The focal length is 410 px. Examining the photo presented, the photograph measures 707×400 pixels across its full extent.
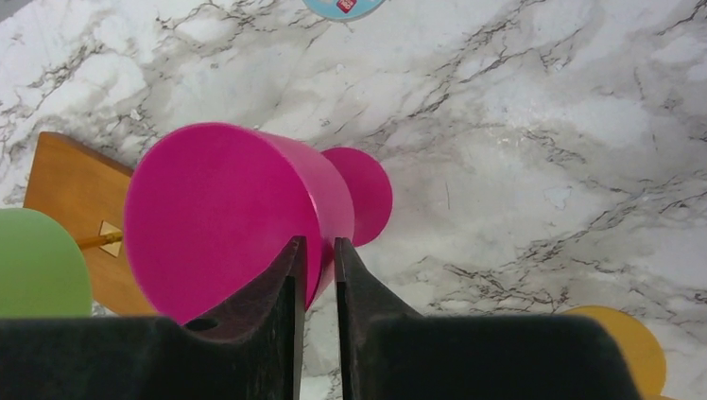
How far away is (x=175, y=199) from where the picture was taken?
6.28 inches

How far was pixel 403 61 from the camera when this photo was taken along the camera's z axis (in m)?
0.285

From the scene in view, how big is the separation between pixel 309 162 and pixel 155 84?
0.837 ft

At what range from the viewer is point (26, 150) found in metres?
0.390

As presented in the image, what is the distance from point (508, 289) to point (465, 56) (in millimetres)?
159

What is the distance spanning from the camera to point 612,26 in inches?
9.85

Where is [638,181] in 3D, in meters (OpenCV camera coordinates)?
(0.173, -0.012, 0.254)

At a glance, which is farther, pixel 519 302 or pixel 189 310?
pixel 519 302

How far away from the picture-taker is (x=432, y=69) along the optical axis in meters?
0.280

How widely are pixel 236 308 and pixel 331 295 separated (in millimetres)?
240

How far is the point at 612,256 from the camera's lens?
26.1cm

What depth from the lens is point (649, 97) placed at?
248 mm

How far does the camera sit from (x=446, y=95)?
0.279 meters

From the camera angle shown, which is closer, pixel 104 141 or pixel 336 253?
pixel 336 253

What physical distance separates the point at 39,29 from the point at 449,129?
394 millimetres

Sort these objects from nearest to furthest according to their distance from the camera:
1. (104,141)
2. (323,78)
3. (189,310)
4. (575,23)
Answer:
(189,310), (575,23), (323,78), (104,141)

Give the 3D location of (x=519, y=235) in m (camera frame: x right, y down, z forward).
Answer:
(0.109, 0.024, 0.275)

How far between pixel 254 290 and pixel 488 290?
22.6cm

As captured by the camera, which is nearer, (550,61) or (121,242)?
(550,61)

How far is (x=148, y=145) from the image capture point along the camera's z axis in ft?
1.146

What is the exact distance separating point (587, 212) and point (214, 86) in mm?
287

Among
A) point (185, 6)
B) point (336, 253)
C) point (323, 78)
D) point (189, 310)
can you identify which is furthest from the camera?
point (185, 6)

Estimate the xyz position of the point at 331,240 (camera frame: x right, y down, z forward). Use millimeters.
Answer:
(-8, 15, 147)
